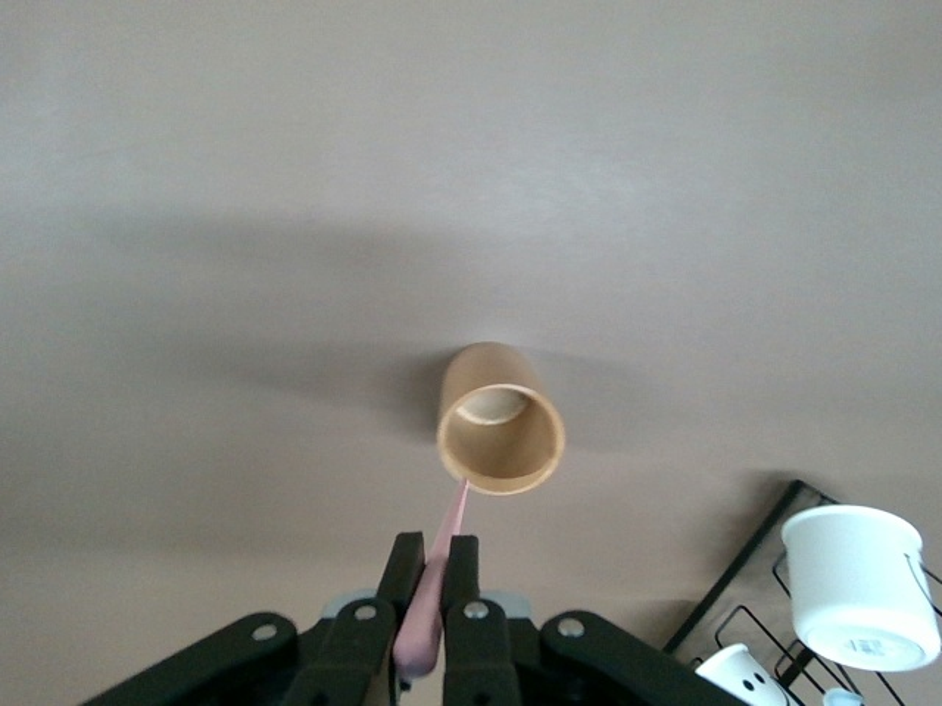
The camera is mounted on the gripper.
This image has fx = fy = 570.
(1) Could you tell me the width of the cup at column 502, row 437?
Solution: 80 mm.
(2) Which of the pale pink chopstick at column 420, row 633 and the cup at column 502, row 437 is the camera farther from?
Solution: The cup.
